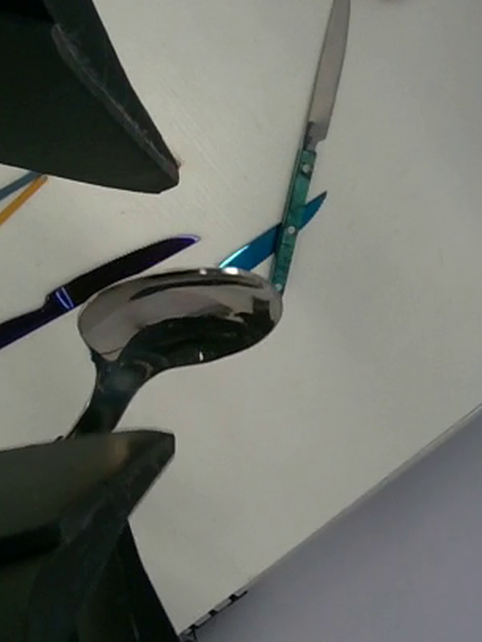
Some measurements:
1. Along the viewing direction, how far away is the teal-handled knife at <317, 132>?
0.433m
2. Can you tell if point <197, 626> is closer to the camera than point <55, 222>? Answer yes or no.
no
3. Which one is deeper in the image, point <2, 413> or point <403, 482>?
point <403, 482>
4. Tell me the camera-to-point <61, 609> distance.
0.077m
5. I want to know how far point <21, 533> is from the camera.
0.075m
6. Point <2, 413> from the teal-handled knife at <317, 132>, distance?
0.315m
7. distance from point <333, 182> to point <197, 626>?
0.515m
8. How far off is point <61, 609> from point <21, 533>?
0.011m
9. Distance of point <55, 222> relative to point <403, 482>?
0.464m
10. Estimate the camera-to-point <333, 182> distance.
0.459m
